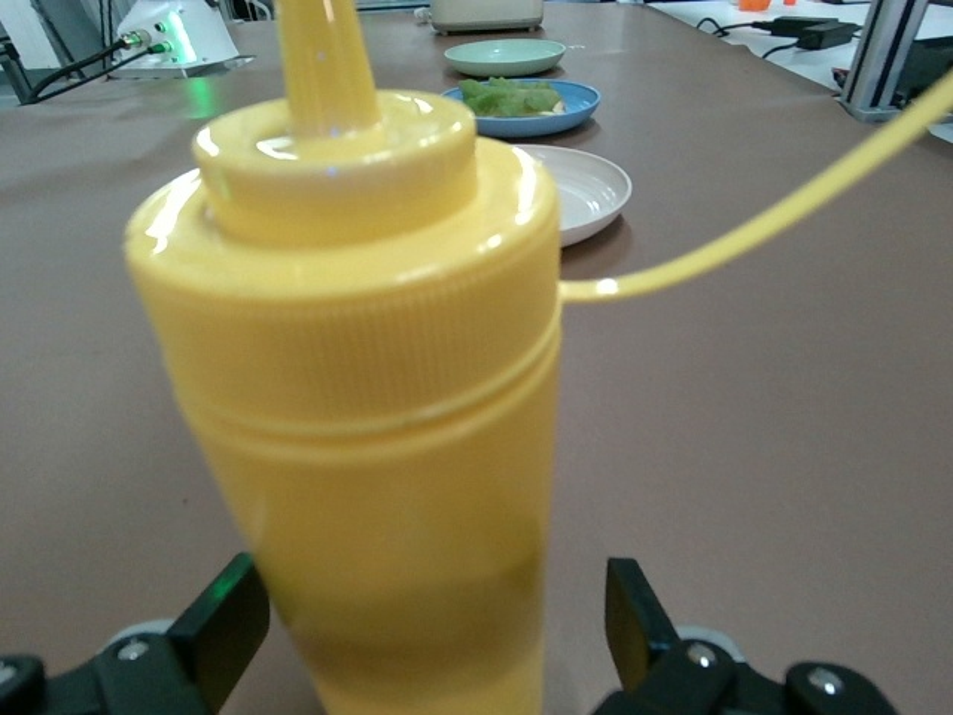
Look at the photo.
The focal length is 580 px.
The gap between the jaw tips and the yellow squeeze bottle seen at (349,274) is about 110mm.
The gap between the jaw tips and the cream-white plate seen at (593,185) is about 401mm.
